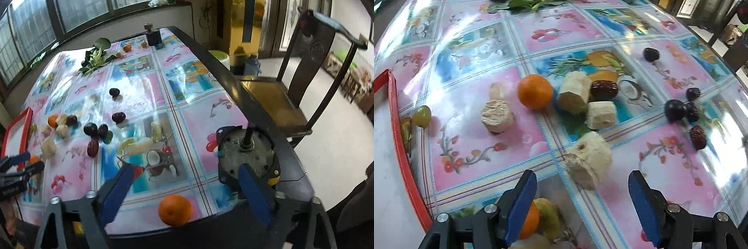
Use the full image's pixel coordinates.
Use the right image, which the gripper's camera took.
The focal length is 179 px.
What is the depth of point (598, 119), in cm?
16.3
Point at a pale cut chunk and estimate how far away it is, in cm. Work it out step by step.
Location: (589, 159)
Edge pixels: (573, 145), (606, 177)
Size in the image = sqrt((606 - 573)^2 + (177 - 145)^2) = 46 px
Actual size: about 3.5 cm
Depth = focal length * actual size / size in the image = 179 * 3.5 / 46 = 13.6 cm
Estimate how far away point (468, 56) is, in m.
0.211
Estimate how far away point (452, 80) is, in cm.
18.7
